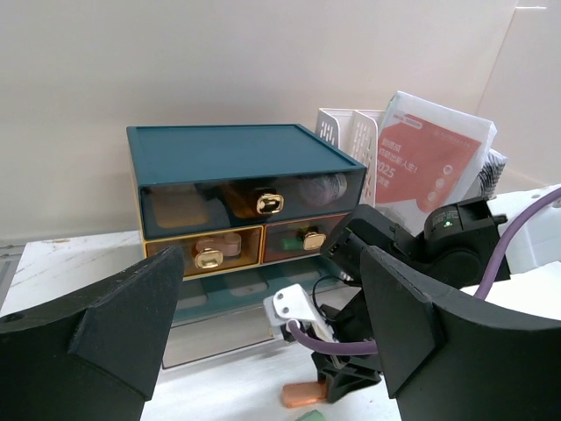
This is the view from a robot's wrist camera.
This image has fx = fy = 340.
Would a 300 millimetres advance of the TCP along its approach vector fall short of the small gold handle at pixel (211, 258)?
no
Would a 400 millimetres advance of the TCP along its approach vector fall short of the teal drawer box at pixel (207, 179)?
no
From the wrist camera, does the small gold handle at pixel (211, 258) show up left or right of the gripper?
It's left for the small gold handle at pixel (211, 258).
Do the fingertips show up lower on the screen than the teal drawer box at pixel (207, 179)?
Yes.
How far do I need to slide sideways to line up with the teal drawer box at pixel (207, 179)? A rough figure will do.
0.09 metres to the left, roughly.
